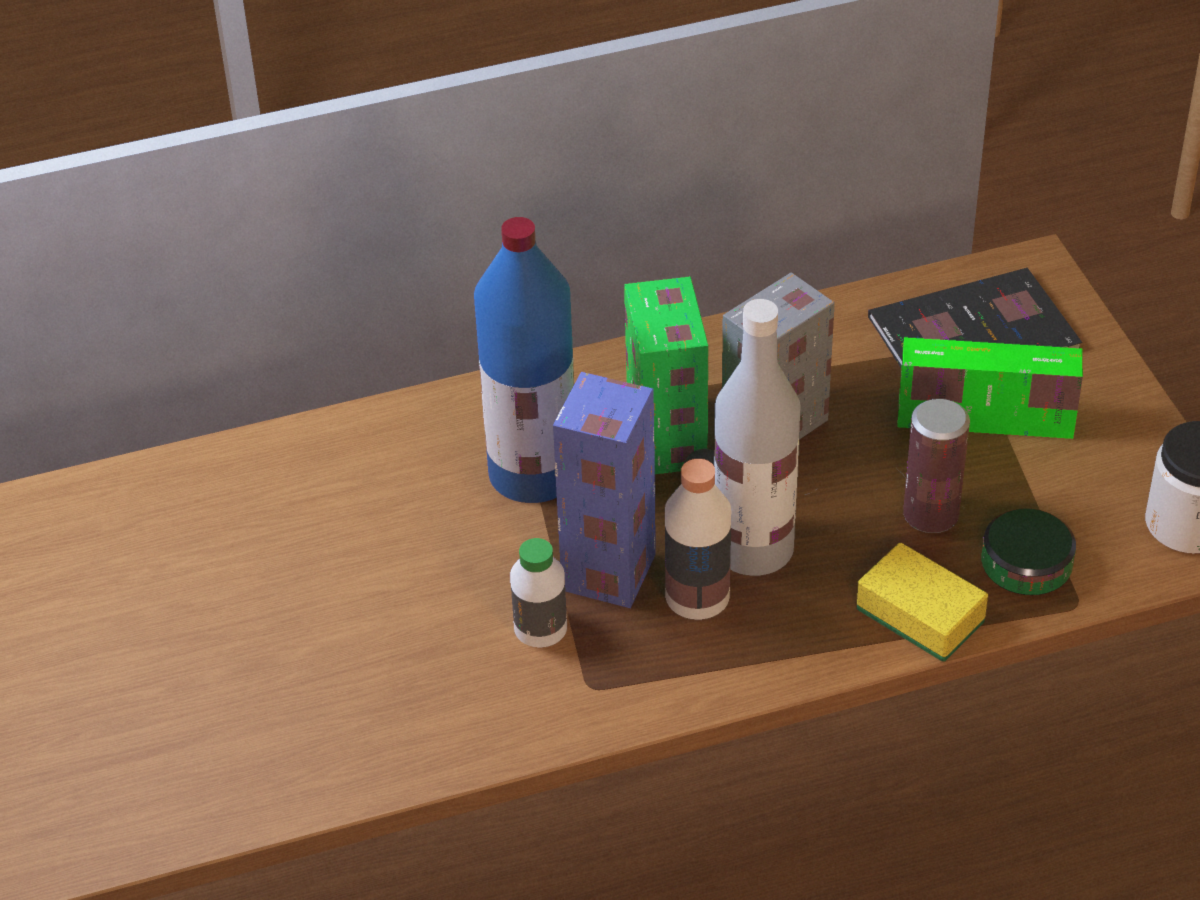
Quick one: the point at (394, 125) or the bottle at (758, 448), which is farther out from the camera? Answer: point at (394, 125)
Hey, which is nearer the camera, the box at (605, 488) or the point at (750, 44)? Answer: box at (605, 488)
Which is closest to the camera between the point at (683, 255) and the point at (542, 448)? Answer: point at (542, 448)
In this photo, does the sponge at (921, 601) lie less than 10 ft from the point the shot was taken from? True or false? Answer: true
Depth order question: does the point at (483, 282) come after the point at (952, 685) going away from the camera? True or false? Answer: false
What's the camera's distance to the can at (936, 465) in feet? Answer: 7.5
Distance from camera to the point at (498, 435): does it exceed 11 ft? True or false? Answer: false
